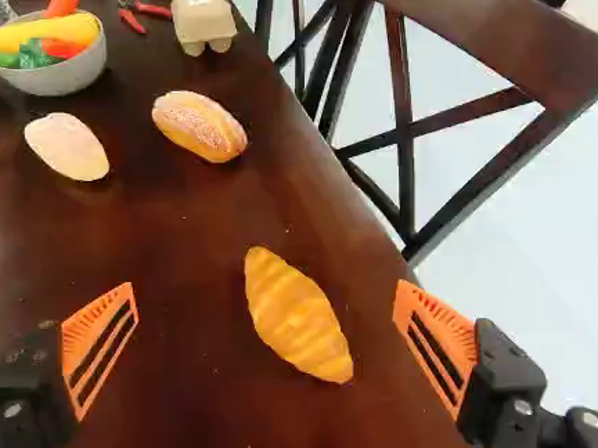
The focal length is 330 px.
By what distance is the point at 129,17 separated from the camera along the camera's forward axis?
574 millimetres

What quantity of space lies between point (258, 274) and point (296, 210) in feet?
0.364

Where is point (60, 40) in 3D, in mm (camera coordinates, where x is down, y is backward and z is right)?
(-233, -385, -302)

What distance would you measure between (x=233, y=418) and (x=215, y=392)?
25 mm

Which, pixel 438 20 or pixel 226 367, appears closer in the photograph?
pixel 226 367

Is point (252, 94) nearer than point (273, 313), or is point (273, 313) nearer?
point (273, 313)

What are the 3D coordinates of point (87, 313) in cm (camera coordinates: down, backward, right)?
(4.0, -13.9, -9.5)

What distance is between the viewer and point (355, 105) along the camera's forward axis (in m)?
1.683

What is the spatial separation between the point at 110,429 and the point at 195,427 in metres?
0.069

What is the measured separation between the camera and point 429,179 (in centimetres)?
135.9

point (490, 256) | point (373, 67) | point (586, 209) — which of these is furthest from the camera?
point (373, 67)

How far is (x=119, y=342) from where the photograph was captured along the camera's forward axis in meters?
0.154

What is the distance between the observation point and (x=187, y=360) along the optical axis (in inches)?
11.27

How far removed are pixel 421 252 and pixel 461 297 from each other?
555 millimetres

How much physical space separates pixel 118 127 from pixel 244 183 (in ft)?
0.663

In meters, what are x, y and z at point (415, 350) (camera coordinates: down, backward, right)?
(0.062, -0.167, 0.056)

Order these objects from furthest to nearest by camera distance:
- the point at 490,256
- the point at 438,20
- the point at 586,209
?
the point at 586,209 → the point at 490,256 → the point at 438,20

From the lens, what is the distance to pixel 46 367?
0.104 m

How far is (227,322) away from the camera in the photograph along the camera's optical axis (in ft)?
1.015

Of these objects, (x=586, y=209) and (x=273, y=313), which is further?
(x=586, y=209)

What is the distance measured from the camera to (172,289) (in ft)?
1.053

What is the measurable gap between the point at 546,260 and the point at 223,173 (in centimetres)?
128.3

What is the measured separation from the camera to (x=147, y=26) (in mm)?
576
